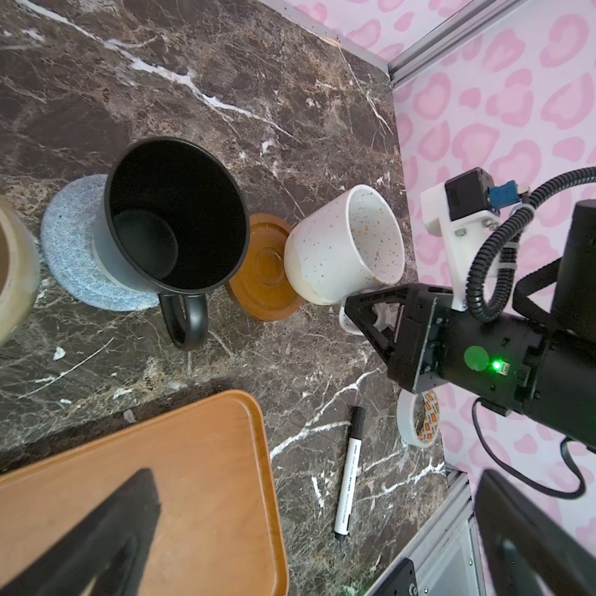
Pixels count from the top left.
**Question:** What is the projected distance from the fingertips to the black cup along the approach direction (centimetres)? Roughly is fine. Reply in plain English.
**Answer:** The gripper's remaining advance to be level with the black cup is 22 cm.

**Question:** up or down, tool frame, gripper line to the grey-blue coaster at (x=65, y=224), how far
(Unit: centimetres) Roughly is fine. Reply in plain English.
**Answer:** In the gripper's frame, the grey-blue coaster sits relative to its pointing line, up or down, at 2 cm up.

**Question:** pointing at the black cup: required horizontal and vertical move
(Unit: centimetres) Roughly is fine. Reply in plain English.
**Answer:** In the plane normal to the approach direction, the tool must move to align with the black cup by 12 cm left and 1 cm up.

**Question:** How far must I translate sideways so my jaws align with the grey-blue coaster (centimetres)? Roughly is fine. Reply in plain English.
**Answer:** The TCP must translate sideways to align with the grey-blue coaster, by 18 cm left.

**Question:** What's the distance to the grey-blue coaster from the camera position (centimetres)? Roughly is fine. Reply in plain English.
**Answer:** In camera coordinates, the grey-blue coaster has a depth of 25 cm.

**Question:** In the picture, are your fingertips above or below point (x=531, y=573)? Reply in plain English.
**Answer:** The fingertips appear above point (x=531, y=573) in the picture.

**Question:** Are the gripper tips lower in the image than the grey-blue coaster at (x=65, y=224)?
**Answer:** Yes.

